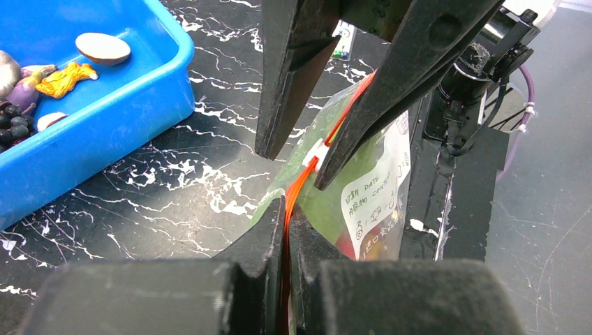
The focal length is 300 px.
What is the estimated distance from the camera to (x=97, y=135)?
36.7 cm

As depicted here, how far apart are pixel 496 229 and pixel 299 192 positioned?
358 mm

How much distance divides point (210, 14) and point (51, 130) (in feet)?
1.211

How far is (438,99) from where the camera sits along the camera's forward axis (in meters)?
0.452

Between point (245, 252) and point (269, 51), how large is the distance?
0.071m

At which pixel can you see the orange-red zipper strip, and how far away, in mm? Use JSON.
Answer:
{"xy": [296, 183], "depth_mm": 135}

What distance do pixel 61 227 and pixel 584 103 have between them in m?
0.774

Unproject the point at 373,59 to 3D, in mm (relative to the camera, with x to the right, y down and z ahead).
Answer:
(139, -185, 501)

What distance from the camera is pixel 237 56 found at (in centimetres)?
51.8

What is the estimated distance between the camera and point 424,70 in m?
0.091

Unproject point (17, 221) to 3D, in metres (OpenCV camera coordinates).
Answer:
(-0.377, 0.071, 0.412)

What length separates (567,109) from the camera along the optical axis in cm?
44.5

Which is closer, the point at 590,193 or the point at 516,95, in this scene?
the point at 590,193

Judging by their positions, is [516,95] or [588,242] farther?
[516,95]

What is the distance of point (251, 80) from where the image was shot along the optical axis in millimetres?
494

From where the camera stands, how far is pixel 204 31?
1.796 ft

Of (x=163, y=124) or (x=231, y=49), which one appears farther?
(x=231, y=49)

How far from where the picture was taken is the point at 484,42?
1.142 ft
